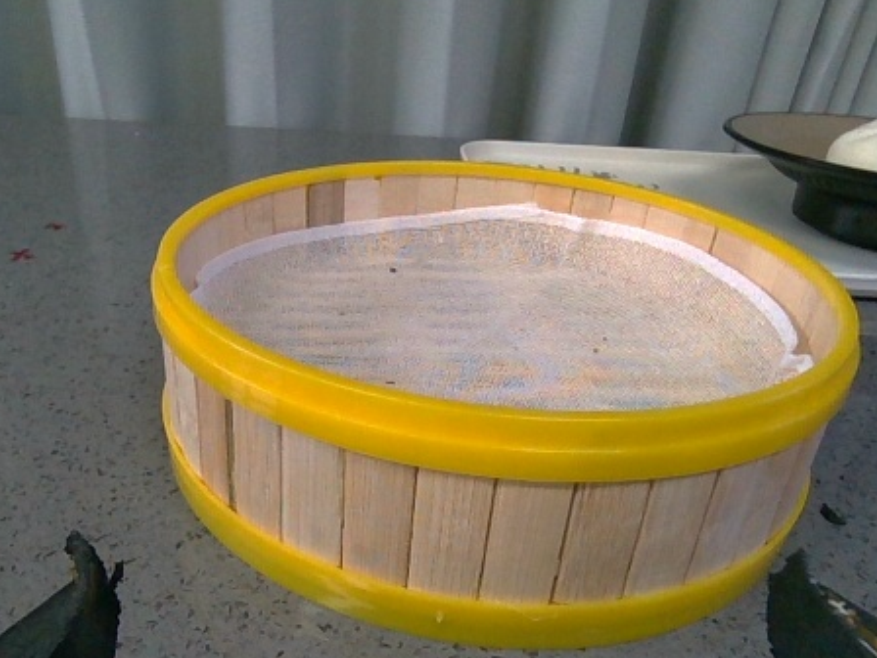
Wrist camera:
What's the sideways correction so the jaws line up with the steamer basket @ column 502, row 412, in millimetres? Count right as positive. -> +21
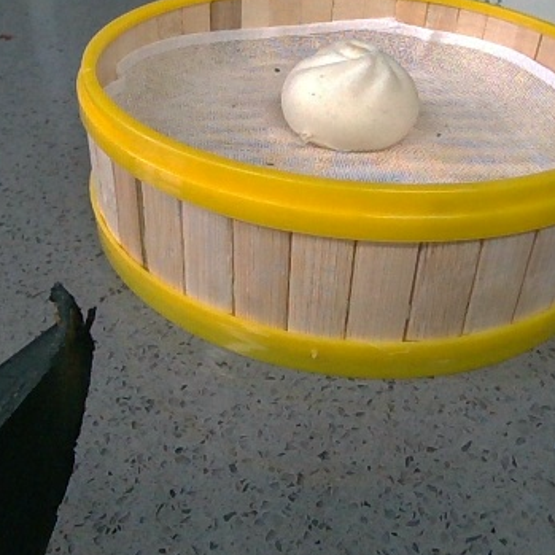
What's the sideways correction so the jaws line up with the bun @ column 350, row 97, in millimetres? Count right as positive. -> +14
